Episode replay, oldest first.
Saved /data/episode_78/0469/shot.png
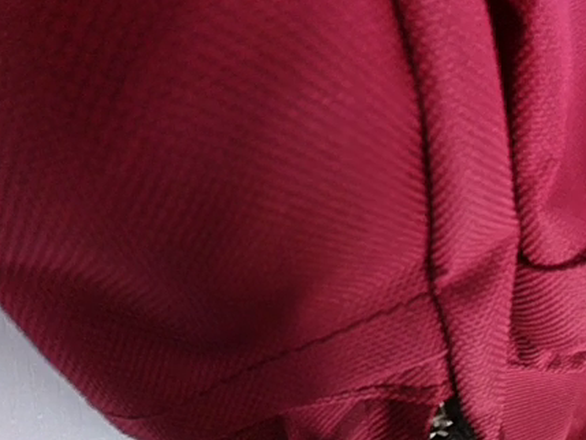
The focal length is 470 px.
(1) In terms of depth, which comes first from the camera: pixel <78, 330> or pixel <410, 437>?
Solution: pixel <78, 330>
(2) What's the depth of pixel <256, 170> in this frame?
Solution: 6.4 cm
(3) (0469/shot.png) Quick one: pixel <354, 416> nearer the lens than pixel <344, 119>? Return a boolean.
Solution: false
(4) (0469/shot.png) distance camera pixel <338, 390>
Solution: 8.2 cm
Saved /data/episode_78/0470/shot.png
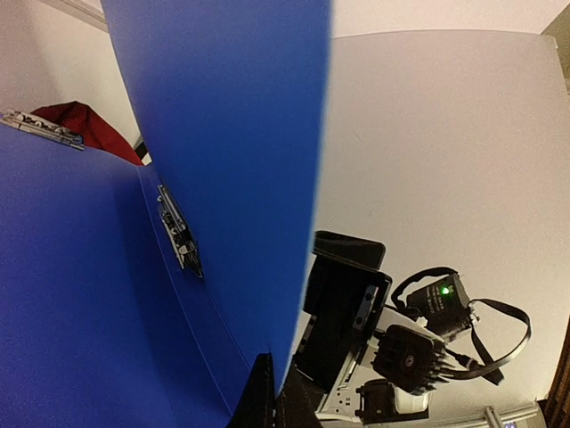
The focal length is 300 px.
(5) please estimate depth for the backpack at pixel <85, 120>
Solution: 30.1 cm
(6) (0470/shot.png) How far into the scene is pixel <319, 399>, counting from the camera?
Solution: 19.2 cm
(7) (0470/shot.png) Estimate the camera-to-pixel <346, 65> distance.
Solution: 64.0 cm
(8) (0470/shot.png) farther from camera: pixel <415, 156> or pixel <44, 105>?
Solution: pixel <415, 156>
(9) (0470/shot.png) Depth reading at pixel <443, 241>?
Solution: 61.2 cm
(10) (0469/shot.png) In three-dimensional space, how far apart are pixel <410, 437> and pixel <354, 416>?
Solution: 1.5 cm
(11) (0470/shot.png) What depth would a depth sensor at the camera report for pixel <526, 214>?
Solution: 54.6 cm
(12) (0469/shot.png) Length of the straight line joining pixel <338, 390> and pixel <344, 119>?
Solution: 4.9 cm
